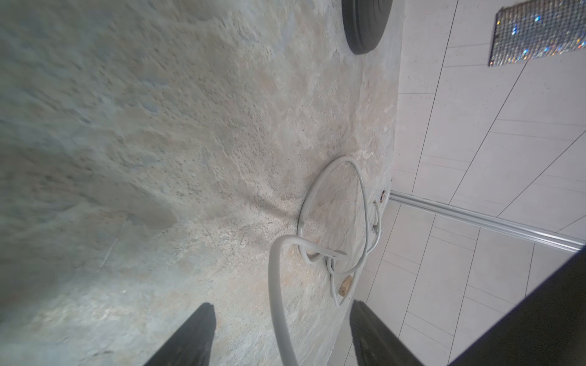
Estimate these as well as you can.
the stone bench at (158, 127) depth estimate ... 9.3 cm.
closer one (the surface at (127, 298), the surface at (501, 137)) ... The surface at (127, 298).
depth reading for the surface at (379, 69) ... 30.9 cm.
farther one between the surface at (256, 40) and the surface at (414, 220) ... The surface at (414, 220).
